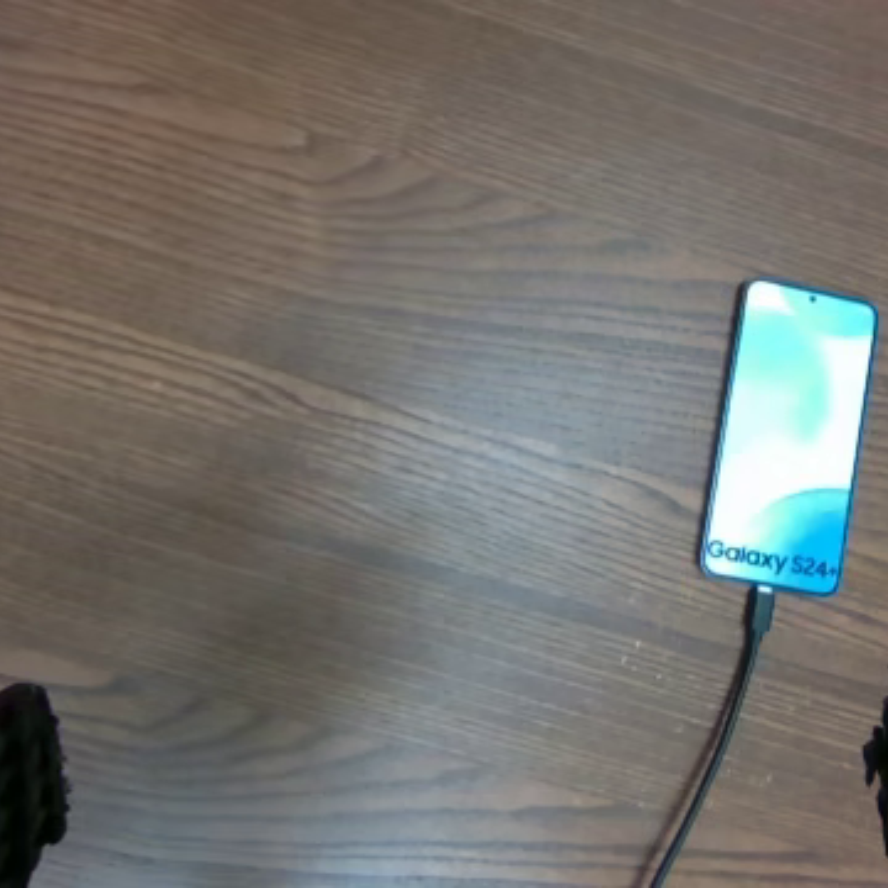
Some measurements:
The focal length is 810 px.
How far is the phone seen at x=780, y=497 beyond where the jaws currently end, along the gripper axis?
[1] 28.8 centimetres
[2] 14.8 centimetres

1

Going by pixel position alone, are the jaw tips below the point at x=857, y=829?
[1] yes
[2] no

2

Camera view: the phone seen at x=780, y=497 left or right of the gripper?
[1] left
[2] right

2

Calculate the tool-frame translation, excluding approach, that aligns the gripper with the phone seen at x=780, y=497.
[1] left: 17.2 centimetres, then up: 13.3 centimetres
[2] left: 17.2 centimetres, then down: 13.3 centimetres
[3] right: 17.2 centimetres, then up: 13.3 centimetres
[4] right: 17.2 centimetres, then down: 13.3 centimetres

4

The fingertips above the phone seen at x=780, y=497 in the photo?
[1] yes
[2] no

2

